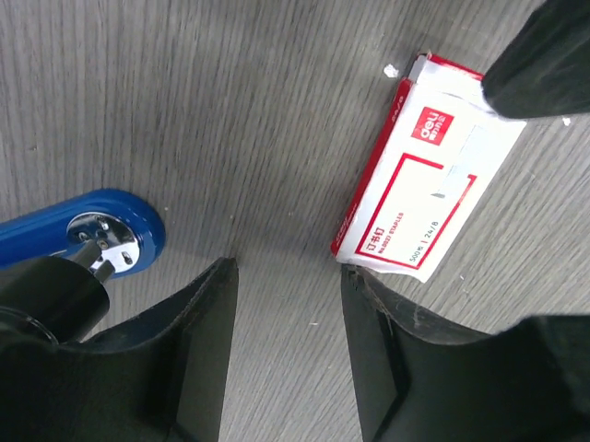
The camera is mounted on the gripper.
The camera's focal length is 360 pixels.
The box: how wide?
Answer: 3.9 cm
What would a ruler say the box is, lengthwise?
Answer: 7.3 cm
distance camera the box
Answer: 11.4 cm
